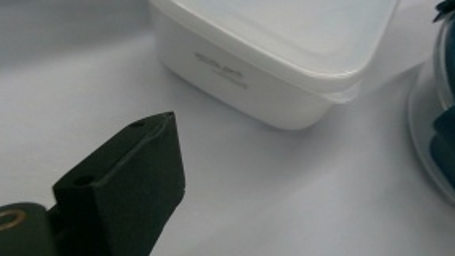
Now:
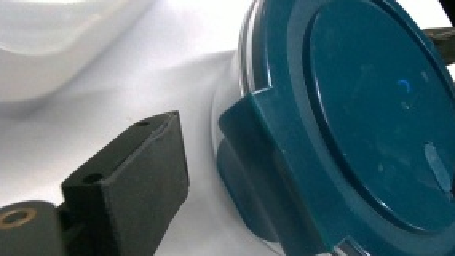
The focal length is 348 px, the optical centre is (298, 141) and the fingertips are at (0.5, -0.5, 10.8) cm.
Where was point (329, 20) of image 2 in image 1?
out of view
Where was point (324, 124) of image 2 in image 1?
out of view
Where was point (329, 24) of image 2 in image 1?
out of view
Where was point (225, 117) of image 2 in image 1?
[439, 122]
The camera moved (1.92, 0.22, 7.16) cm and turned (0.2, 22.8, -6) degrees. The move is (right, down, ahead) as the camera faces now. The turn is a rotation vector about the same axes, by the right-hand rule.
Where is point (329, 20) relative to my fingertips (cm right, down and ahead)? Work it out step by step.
In image 1: out of view, so can't triangulate
Depth by eye ≈ 13.7 cm
Right of the camera = (x - centre x) × depth / focal length = (329 - 298) × 13.7 / 348 = 1.2 cm
Down from the camera = (y - centre y) × depth / focal length = (20 - 141) × 13.7 / 348 = -4.8 cm
From the fingertips = (right, down, depth) - fingertips = (1.2, -4.8, 13.7) - (0.5, -0.5, 10.8) = (0.7, -4.3, 2.9) cm
Between the fingers? no
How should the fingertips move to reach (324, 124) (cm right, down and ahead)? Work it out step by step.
In image 1: out of view, so can't triangulate
Depth by eye ≈ 11.3 cm
Right of the camera = (x - centre x) × depth / focal length = (324 - 298) × 11.3 / 348 = 0.8 cm
Down from the camera = (y - centre y) × depth / focal length = (124 - 141) × 11.3 / 348 = -0.6 cm
From the fingertips = (right, down, depth) - fingertips = (0.8, -0.6, 11.3) - (0.5, -0.5, 10.8) = (0.3, -0.1, 0.5) cm
Between the fingers? maybe
